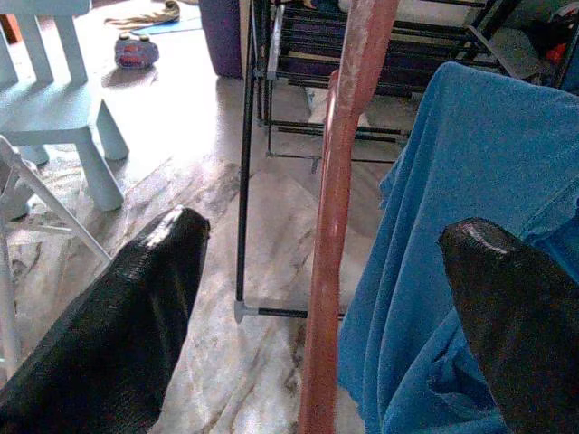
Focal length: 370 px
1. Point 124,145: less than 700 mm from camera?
No
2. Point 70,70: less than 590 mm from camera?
No
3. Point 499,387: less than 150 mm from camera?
Yes
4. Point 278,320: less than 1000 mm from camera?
Yes
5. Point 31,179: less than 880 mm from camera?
Yes
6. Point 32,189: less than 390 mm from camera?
No
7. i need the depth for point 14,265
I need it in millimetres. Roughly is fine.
Point 14,265 sits about 896 mm away.
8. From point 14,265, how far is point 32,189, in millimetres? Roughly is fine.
roughly 380 mm
